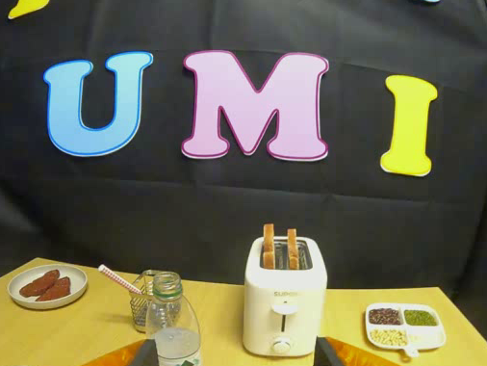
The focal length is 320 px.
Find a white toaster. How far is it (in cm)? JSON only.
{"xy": [286, 291], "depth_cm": 41.4}
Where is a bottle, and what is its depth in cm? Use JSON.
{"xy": [174, 331], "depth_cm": 29.5}
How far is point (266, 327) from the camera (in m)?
0.435
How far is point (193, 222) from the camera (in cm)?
76.4
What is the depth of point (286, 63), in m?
0.644
